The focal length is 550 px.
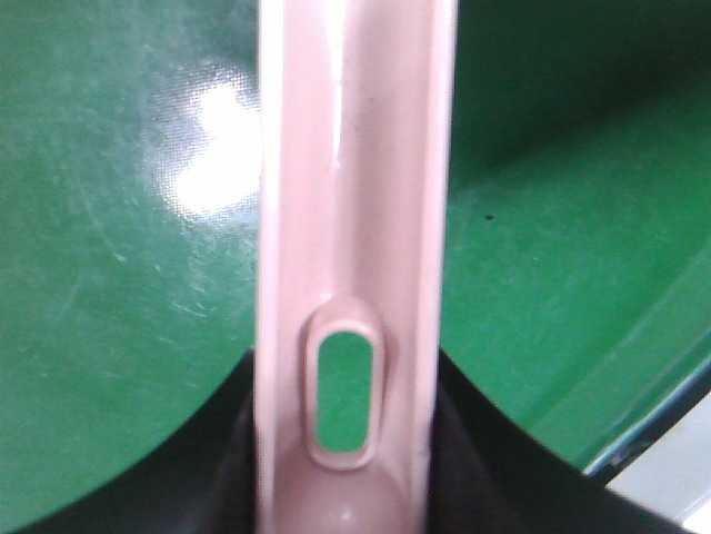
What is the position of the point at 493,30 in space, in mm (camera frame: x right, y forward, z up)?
(45, 161, 62)

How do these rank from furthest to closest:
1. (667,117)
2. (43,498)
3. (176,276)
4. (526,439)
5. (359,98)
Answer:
1. (43,498)
2. (176,276)
3. (667,117)
4. (359,98)
5. (526,439)

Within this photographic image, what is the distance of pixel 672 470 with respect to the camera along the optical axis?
0.214 meters

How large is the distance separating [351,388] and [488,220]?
9.2 cm

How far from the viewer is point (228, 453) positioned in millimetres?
77

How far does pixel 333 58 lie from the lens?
111 millimetres

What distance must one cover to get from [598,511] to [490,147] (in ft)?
0.439

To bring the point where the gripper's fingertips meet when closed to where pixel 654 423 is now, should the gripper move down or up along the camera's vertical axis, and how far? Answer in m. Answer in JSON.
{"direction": "down", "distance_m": 0.042}

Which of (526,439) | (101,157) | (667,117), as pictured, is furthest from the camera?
(101,157)

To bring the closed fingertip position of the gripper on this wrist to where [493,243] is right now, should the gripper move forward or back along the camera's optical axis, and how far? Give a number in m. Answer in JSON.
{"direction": "forward", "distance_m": 0.073}

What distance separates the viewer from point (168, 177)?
191 mm

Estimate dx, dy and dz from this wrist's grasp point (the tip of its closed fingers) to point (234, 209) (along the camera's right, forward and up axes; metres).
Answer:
(-0.038, 0.075, 0.042)

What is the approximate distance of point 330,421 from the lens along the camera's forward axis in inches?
9.43

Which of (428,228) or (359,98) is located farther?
(359,98)

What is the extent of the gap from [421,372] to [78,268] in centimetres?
16.4

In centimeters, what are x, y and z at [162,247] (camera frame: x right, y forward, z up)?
(-6.6, 20.4, -0.1)

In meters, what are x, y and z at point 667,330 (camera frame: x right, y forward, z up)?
(0.122, 0.205, -0.032)

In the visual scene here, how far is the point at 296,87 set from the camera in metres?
0.098

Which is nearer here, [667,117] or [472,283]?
[667,117]

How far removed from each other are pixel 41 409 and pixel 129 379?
4.8 cm

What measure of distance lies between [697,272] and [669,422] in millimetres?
67

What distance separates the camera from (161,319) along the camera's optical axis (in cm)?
22.0

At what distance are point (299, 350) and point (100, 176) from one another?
0.400 feet

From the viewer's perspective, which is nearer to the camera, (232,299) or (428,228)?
(428,228)

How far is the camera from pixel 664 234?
187mm

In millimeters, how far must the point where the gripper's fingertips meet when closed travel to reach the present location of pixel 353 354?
100

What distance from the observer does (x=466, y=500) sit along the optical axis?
2.58 inches
